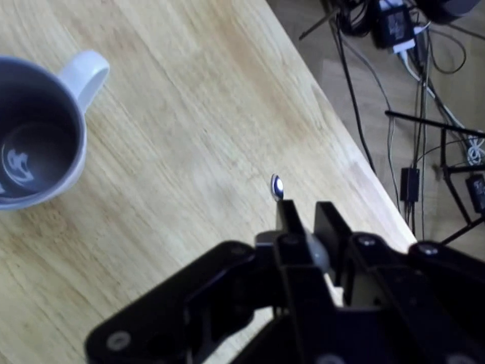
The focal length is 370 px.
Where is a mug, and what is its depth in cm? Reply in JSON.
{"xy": [7, 132], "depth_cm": 30.0}
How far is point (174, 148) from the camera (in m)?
0.359
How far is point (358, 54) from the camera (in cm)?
126.8
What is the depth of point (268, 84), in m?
0.395
